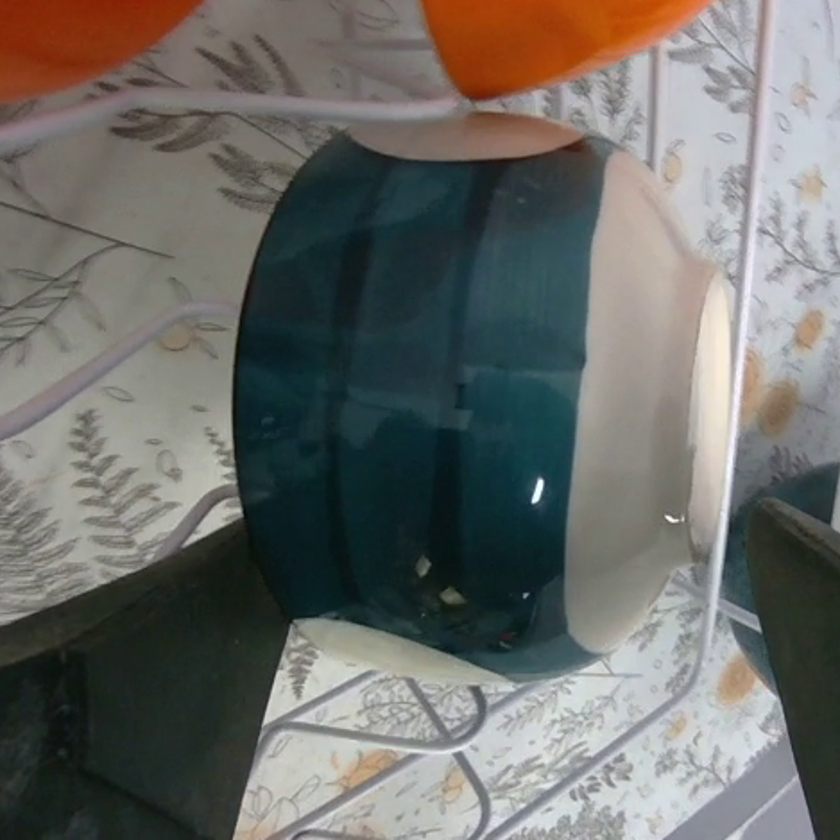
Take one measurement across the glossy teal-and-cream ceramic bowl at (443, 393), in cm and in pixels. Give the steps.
Physical size ≈ 8.9 cm
Edges: (486, 111), (486, 681)
Apparent size = 681 - 111 = 570 px
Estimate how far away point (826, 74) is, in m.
0.31
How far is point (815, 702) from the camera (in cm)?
11.2
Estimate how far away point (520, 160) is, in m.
0.11
